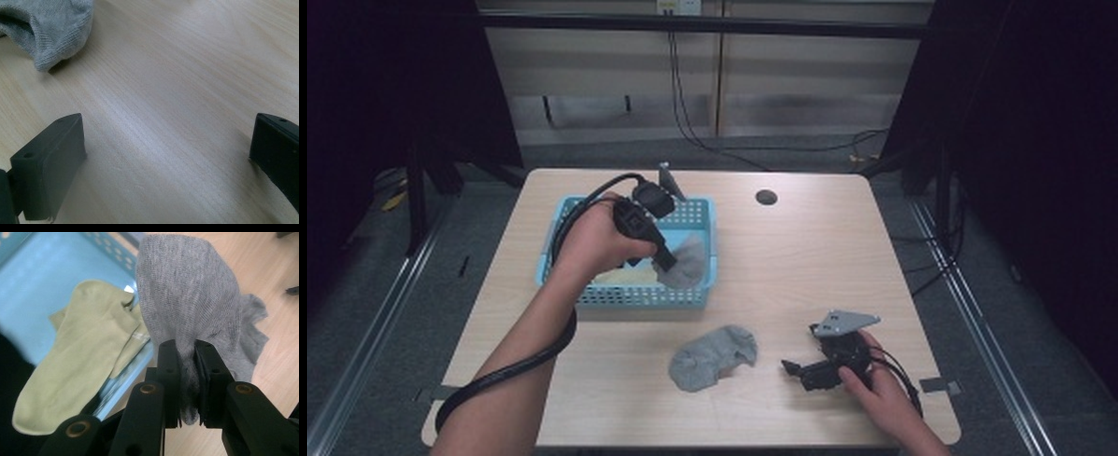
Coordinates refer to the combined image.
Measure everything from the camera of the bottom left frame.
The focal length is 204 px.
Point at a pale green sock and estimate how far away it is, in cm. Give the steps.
Position in the image: (83, 348)
Endpoints: (41, 434), (117, 288)
Span in the image = √((117 − 41)² + (434 − 288)²) = 165 px
Real span ≈ 18.3 cm
Depth = focal length × real span ÷ span in the image = 204 × 18.3 ÷ 165 = 22.6 cm
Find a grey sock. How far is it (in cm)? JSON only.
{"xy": [190, 302], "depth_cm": 11.6}
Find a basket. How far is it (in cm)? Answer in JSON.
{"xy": [19, 283], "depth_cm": 23.8}
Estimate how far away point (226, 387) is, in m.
0.08
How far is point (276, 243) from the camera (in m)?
0.30
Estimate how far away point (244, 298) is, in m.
0.26
